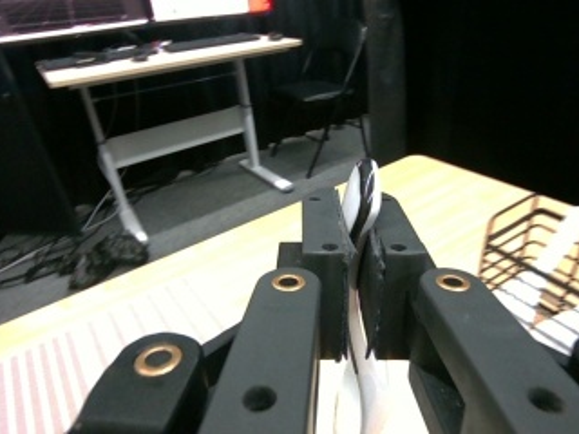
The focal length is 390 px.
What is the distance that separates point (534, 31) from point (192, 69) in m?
1.628

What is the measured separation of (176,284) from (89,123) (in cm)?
158.5

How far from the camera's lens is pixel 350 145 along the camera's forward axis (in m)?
2.495

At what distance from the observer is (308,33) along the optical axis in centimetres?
236.7

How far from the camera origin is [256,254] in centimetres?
53.2

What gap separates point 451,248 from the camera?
19.63 inches

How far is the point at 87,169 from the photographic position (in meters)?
2.044

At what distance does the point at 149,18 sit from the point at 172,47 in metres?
0.303

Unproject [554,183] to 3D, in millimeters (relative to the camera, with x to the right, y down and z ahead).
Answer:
(790, -100, 1113)

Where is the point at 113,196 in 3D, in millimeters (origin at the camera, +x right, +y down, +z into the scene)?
(-923, -109, 2110)

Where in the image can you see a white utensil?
(362,194)

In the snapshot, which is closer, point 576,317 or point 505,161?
point 576,317

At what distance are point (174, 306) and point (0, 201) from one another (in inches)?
63.33

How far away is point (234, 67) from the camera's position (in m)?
2.045

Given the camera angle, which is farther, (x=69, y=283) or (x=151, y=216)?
(x=151, y=216)

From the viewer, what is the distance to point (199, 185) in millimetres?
2228

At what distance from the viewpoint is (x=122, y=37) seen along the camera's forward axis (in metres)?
1.916

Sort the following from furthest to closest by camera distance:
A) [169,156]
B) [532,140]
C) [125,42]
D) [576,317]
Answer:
[169,156] > [125,42] > [532,140] > [576,317]
